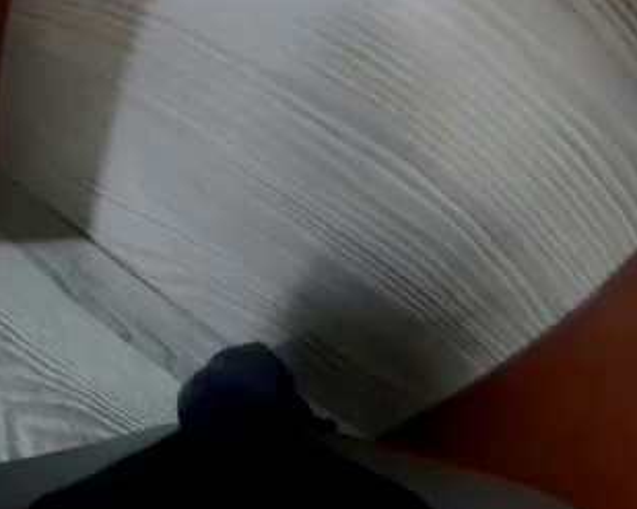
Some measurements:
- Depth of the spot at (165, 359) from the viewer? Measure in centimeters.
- 11.3 cm
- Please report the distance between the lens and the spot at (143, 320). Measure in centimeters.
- 11.8 cm
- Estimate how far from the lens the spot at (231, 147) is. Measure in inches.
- 3.9 in
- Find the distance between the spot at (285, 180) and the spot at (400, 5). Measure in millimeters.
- 61 mm
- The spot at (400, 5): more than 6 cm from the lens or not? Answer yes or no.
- yes
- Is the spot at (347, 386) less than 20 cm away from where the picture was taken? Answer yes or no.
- yes
